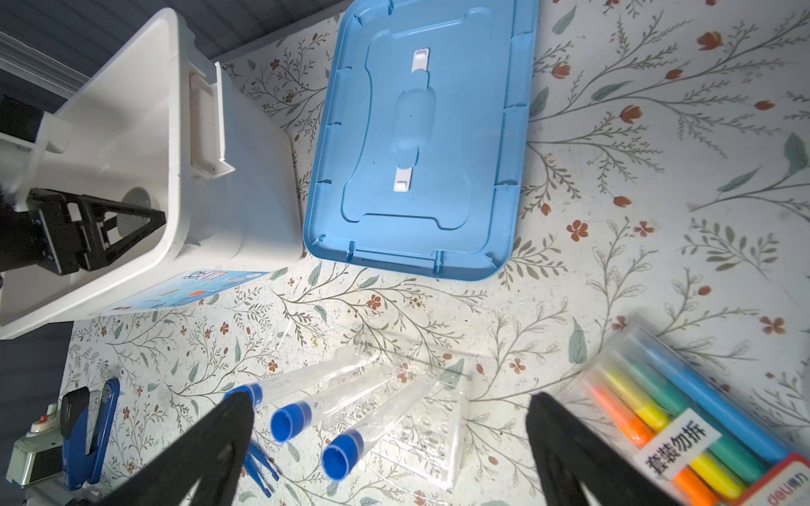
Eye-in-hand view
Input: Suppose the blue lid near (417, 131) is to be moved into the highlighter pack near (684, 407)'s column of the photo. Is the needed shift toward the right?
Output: yes
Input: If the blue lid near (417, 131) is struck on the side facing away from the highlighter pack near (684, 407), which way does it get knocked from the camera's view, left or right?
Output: right
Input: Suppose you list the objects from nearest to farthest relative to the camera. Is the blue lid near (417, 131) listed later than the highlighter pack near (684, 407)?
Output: yes
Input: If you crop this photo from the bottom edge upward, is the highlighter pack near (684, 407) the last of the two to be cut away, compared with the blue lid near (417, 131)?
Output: no
